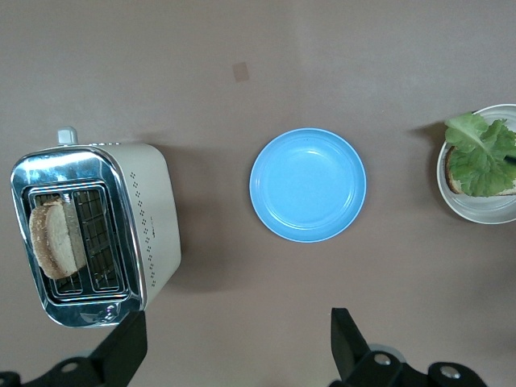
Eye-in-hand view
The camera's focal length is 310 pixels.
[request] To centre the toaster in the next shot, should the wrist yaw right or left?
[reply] left
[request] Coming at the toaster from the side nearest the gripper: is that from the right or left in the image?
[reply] right
